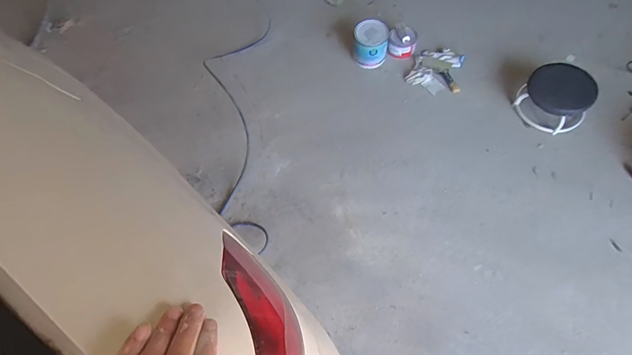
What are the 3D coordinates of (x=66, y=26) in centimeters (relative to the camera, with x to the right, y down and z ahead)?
(-138.9, -83.9, 201.6)

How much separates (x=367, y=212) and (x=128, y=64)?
1755mm

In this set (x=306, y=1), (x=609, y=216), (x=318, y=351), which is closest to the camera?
(x=318, y=351)

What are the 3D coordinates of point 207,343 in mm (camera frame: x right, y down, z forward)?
(-84, 129, 278)

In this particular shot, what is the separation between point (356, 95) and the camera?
1.633 metres

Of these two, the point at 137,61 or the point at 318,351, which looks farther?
the point at 137,61

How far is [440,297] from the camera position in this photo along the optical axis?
1.236m

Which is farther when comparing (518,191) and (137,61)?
(137,61)

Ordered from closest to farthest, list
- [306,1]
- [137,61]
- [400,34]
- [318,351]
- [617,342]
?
[318,351] → [617,342] → [400,34] → [306,1] → [137,61]

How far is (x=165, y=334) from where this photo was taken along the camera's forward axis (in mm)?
273

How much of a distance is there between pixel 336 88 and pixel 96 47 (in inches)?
58.41

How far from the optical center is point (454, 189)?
1.419 m

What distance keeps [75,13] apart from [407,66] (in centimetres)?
183.2

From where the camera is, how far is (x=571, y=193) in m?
1.389

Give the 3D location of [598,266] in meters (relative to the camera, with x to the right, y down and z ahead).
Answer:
(0.994, 0.316, 1.279)

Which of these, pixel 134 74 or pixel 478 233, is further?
pixel 134 74

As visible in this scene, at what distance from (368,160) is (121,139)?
1.022 meters

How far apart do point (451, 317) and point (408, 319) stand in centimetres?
14.1

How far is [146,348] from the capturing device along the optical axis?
0.261 metres

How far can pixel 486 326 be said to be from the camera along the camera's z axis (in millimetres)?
1190

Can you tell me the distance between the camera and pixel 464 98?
159.7 centimetres

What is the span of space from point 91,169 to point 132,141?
13.6cm

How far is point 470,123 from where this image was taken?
1.539m
